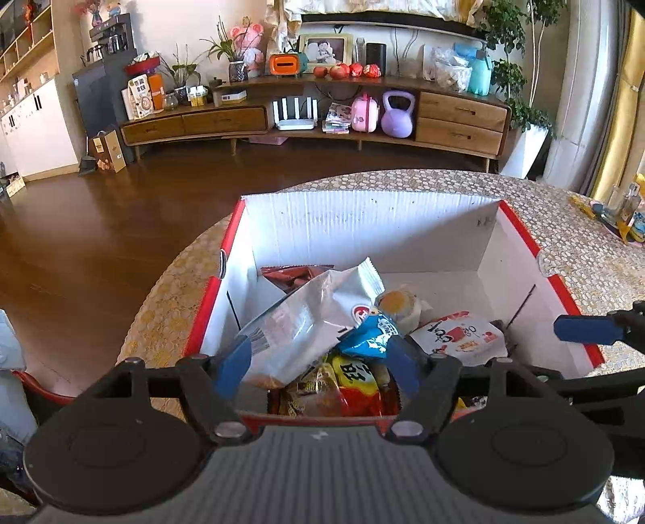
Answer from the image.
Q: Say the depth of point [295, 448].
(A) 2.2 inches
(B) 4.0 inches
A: A
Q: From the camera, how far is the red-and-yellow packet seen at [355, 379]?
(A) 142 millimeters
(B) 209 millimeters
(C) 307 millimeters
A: B
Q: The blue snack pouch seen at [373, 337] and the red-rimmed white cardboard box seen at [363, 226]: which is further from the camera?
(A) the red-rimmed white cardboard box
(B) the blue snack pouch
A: A
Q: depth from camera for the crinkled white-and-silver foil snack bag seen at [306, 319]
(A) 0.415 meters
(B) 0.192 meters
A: B
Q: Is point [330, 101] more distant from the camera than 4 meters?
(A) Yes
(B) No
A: B
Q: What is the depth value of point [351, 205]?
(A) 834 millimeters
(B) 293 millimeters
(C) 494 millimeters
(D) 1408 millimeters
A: B
